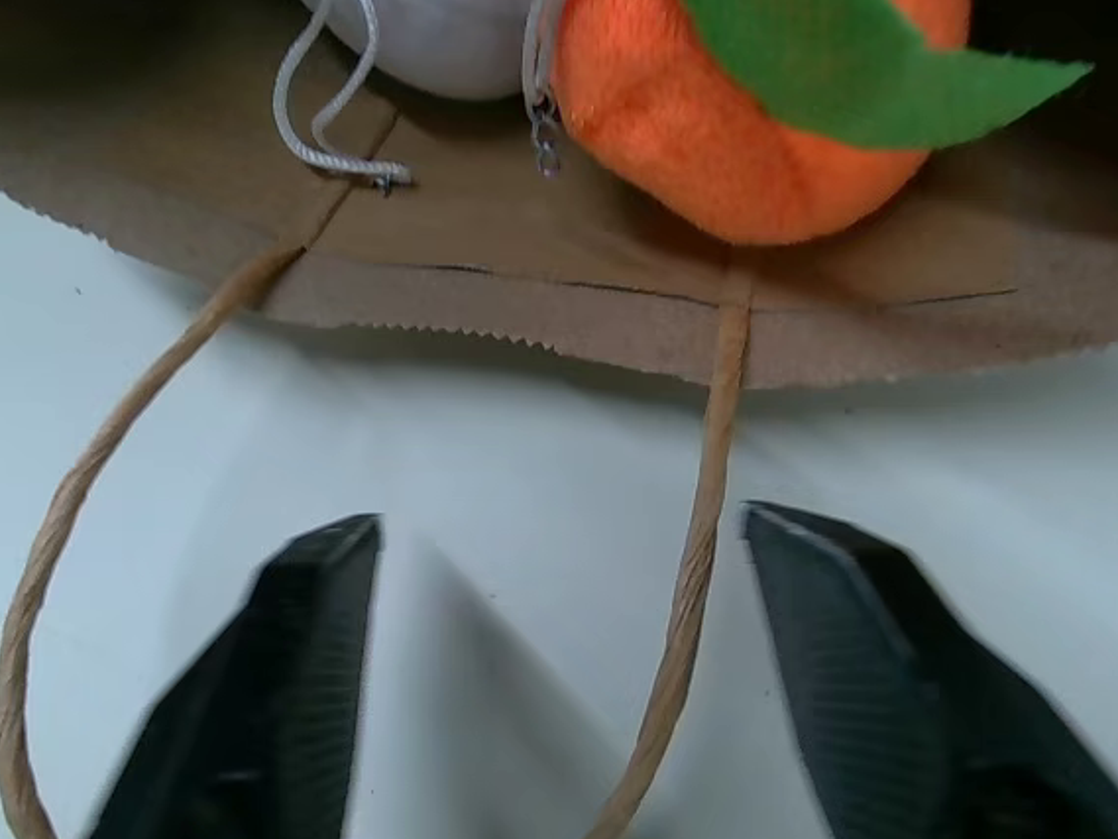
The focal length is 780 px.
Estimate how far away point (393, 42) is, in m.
0.139
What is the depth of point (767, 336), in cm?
11.8
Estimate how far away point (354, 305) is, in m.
0.132
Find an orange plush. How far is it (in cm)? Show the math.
Location: (645, 97)
Edge pixels: (562, 21), (855, 219)
Span in the image = √((855 − 562)² + (219 − 21)²) = 354 px
True span ≈ 5.1 cm
Depth = focal length × true span ÷ span in the image = 780 × 5.1 ÷ 354 = 11.2 cm
